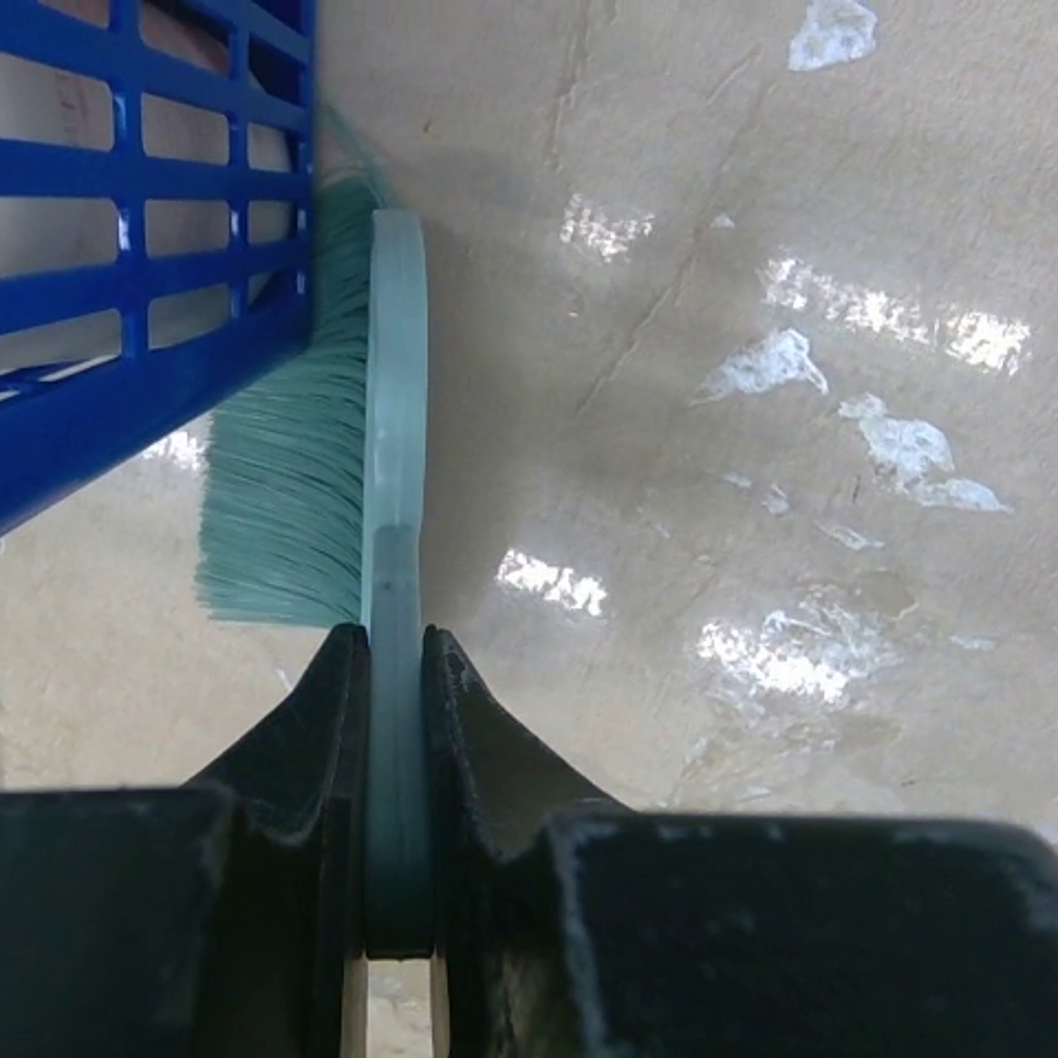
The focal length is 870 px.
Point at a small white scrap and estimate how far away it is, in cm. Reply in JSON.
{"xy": [814, 42], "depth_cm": 18.1}
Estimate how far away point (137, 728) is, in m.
0.289
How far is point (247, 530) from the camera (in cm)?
25.4
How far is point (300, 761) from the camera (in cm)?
8.9
